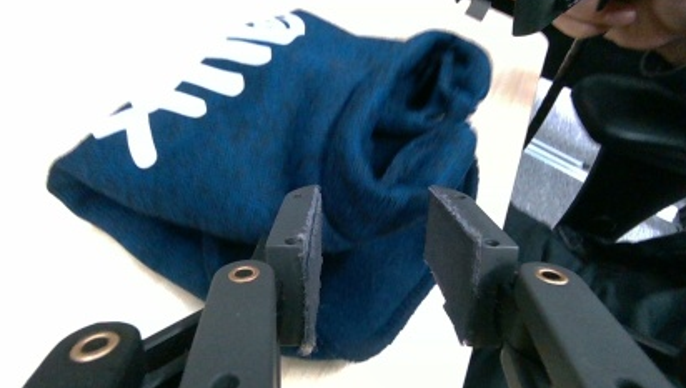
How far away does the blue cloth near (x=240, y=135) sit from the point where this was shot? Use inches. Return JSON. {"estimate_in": 6.2}
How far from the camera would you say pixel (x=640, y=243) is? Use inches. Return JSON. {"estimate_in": 14.3}
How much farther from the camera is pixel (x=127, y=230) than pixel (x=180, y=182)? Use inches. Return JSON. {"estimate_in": 1.0}
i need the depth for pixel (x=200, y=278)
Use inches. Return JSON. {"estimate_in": 6.6}
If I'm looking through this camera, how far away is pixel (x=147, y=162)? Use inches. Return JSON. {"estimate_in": 6.1}
